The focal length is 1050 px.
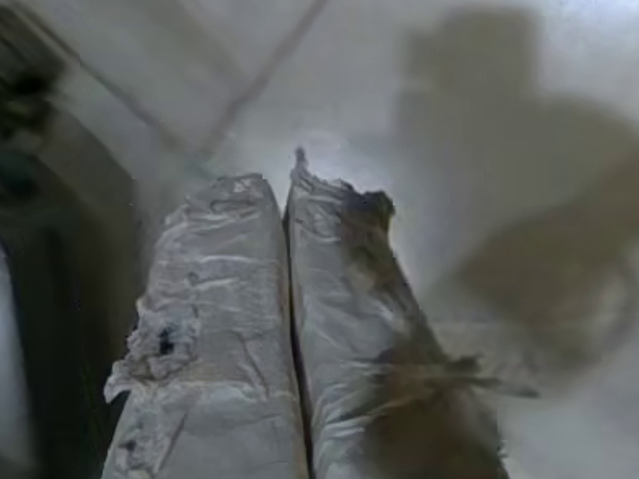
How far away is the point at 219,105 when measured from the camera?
68.5 cm

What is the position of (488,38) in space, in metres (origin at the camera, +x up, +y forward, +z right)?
(0.119, 0.641, 0.097)

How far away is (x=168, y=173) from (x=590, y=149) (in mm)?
269

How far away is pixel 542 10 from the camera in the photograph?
2.069ft

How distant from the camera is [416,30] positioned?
2.127 ft

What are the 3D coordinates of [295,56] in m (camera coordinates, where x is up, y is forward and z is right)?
(0.116, 0.668, -0.018)

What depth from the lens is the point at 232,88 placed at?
2.236 ft

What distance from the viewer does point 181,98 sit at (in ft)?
2.264

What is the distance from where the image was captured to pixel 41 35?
70.1 centimetres

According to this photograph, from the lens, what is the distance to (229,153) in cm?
69.6

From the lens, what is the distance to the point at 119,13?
688 millimetres

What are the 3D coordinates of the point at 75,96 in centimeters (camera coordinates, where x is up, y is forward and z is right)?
(9.8, 70.7, -16.9)

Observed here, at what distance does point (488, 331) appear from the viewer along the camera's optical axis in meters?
0.678
